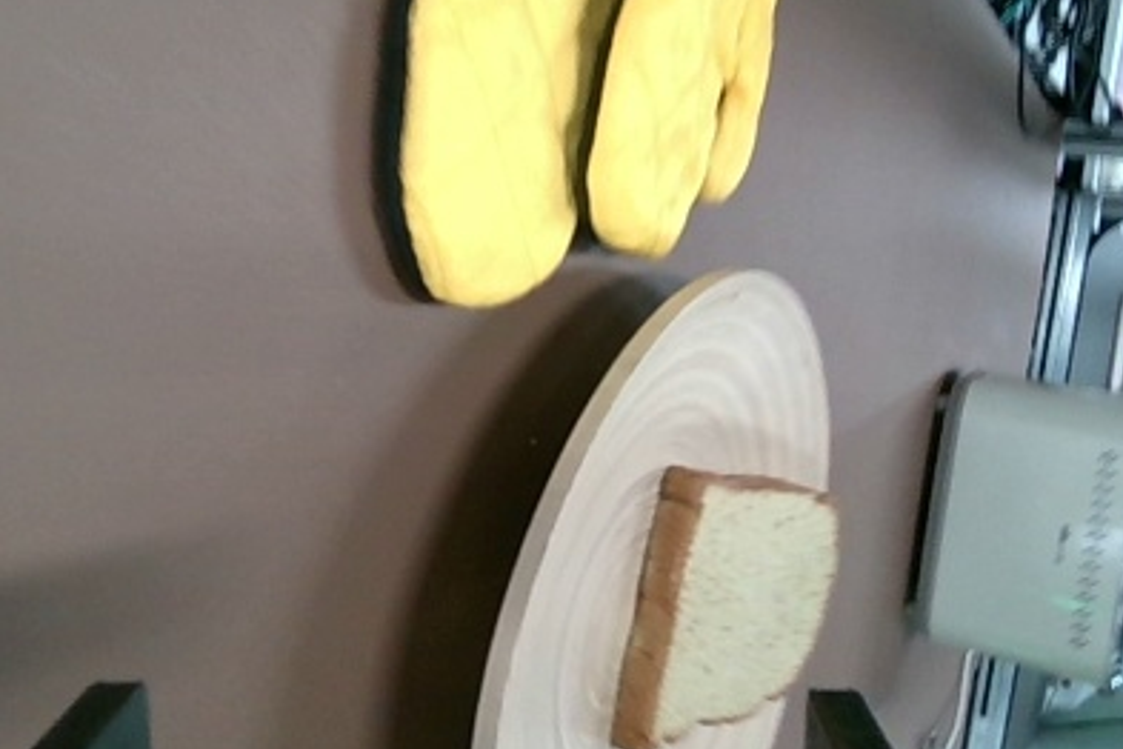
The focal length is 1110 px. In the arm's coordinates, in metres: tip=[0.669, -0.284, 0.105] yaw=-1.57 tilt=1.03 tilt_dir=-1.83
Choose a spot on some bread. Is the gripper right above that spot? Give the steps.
Bread: pixel (735, 578)
Spot straight below the gripper: (37, 527)
Offset right in the image ≈ 0.247 m
Offset up in the image ≈ -0.131 m
Image right, in the arm's axes = (cos(yaw), sin(yaw)) = (cos(-1.57), sin(-1.57)) = (0.001, -1.000)
Image up, in the arm's axes = (-sin(yaw), cos(yaw)) = (1.000, 0.001)
Move = offset right × image right + offset up × image up = 0.247 × (0.001, -1.000) + (-0.131) × (1.000, 0.001) = (-0.131, -0.247) m
New position = tip + move = (0.669, -0.284) + (-0.131, -0.247) = (0.538, -0.531) m
Distance to move = √((-0.131)² + (-0.247)²) = 0.280 m
Lined up (within 0.02 m)? 0.280 ≥ 0.02, so no
